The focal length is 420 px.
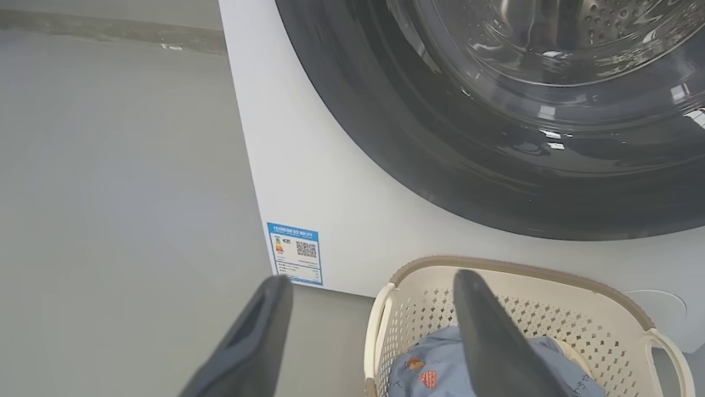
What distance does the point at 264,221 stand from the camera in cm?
51.4

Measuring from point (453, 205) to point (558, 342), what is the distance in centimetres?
24.5

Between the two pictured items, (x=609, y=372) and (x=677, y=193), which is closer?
(x=677, y=193)

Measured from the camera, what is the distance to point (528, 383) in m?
0.07

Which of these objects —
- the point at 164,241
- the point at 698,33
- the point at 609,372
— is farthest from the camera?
the point at 164,241

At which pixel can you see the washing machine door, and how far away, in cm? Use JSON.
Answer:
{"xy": [605, 194], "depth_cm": 34.1}

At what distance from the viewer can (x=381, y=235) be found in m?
0.48

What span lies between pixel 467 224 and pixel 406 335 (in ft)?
0.55

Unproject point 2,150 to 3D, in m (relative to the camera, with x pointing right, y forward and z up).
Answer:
(-0.683, 0.848, 0.093)

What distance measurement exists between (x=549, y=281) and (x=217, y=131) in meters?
0.72

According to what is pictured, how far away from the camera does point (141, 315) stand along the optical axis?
0.56 meters

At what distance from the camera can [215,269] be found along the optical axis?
2.045 feet

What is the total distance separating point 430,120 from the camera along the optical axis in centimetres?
35.2

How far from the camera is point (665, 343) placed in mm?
369

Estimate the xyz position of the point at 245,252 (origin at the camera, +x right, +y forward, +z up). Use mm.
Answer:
(-161, 646, -83)

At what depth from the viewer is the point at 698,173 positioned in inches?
12.17

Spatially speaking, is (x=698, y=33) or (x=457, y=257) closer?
(x=698, y=33)

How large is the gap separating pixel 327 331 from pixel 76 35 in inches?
48.44
